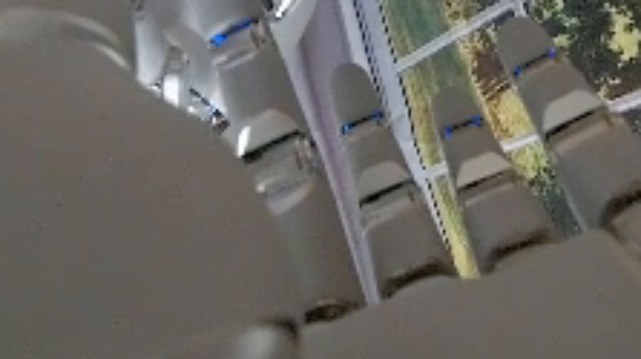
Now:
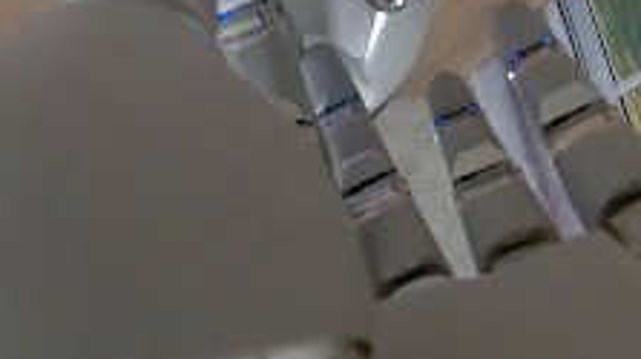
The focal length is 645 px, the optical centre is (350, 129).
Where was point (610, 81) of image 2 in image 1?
[391, 58]
